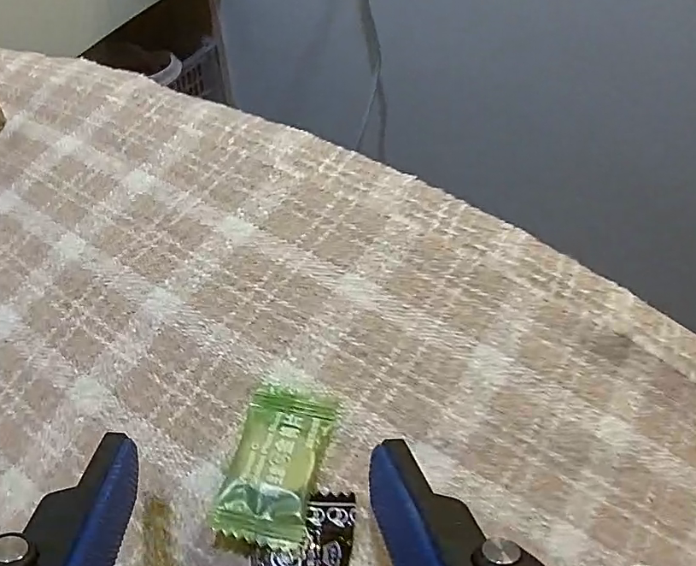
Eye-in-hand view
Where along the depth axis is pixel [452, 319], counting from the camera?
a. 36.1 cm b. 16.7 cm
b
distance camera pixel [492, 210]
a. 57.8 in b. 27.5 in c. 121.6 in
b
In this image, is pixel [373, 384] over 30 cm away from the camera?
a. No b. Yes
a
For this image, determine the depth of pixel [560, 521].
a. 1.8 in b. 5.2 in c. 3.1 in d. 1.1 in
b
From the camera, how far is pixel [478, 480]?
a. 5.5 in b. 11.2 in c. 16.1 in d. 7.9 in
a
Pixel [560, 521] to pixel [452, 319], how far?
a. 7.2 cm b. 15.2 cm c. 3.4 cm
a
